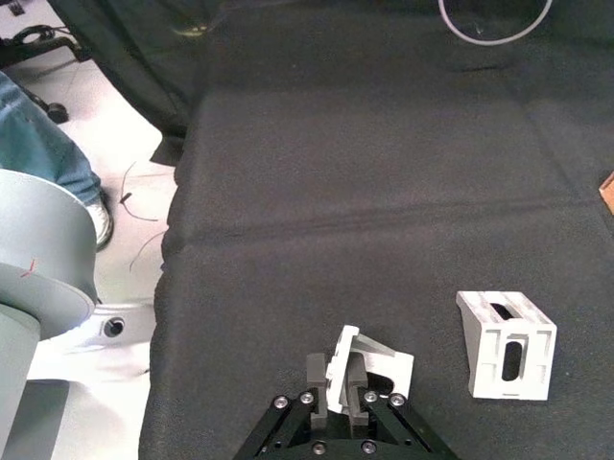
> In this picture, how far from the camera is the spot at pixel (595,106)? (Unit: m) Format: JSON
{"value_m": 0.274}
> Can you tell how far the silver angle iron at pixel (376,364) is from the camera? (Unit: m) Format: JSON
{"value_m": 0.156}
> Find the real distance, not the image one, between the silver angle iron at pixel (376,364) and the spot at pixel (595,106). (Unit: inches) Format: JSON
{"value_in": 10.3}
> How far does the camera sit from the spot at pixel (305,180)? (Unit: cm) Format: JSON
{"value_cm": 26.1}
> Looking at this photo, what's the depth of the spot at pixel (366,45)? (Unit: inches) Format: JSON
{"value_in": 12.9}
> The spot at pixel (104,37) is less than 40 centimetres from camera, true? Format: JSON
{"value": false}
